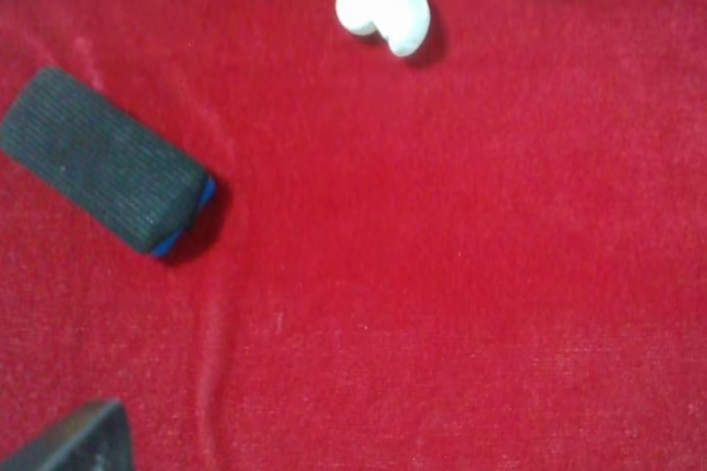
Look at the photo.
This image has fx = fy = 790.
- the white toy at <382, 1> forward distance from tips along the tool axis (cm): 34.8
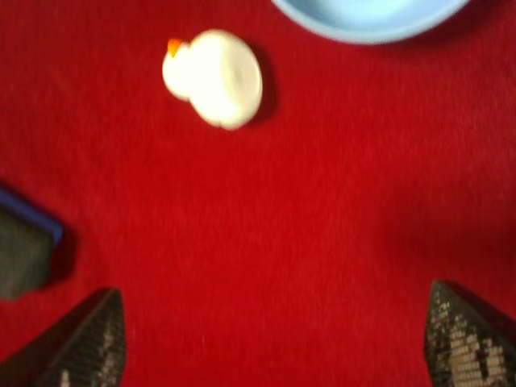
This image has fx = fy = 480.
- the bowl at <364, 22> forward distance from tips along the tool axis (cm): 17.1
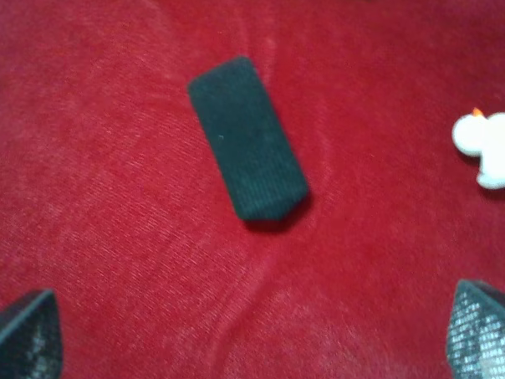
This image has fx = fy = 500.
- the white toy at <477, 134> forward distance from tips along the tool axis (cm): 24.8
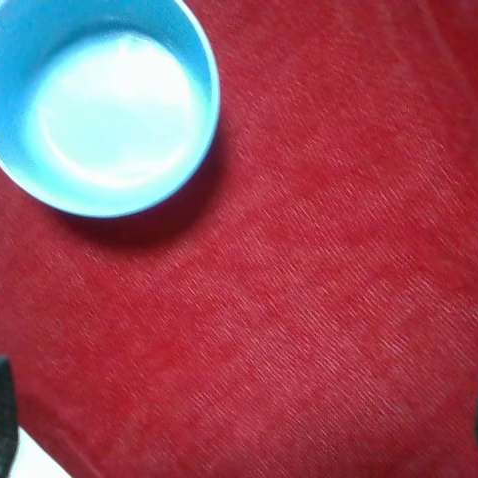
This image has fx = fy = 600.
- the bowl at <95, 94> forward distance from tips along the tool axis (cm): 23.3
